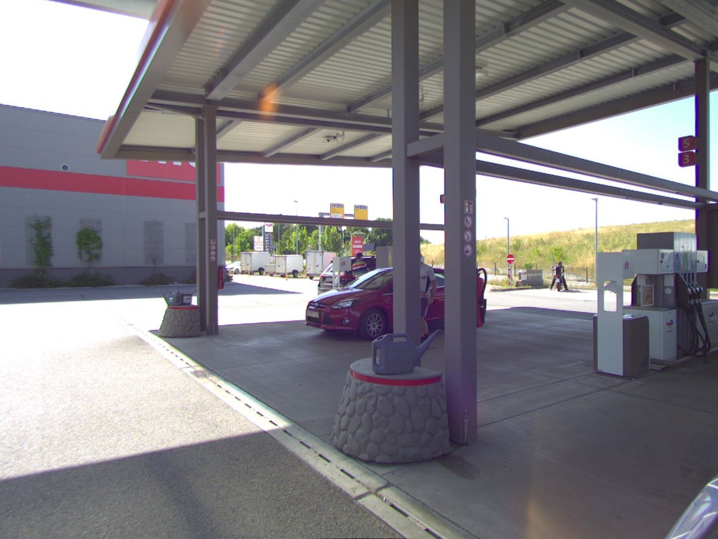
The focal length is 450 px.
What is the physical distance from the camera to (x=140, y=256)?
2678 centimetres

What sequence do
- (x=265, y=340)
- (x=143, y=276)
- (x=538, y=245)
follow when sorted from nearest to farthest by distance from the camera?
(x=265, y=340), (x=143, y=276), (x=538, y=245)

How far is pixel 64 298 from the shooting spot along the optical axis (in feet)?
59.5

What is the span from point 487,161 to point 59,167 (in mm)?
26743

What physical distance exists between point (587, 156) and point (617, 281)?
80.5 inches

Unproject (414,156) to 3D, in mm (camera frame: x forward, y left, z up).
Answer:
(4280, -538, 1048)

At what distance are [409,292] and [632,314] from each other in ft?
12.0

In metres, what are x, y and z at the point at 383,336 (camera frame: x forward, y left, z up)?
(9.11, -0.49, -1.32)

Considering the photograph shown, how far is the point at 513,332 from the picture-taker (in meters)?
10.0

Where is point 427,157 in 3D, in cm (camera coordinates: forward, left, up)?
(440, -68, 107)

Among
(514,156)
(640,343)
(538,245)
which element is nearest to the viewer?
(514,156)

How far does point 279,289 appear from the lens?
25371 mm

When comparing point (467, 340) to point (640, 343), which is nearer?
point (640, 343)

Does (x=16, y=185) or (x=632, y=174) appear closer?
(x=632, y=174)

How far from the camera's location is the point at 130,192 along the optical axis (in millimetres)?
26441

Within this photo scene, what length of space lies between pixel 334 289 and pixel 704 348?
653 cm

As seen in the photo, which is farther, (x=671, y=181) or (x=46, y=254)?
(x=46, y=254)

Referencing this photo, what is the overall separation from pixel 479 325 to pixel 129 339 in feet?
25.9

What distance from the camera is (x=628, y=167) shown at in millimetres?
5315

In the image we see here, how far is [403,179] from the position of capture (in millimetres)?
4207

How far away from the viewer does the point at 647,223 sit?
61532 mm

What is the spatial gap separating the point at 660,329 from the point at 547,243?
179 feet

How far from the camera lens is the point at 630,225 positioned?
61.2m
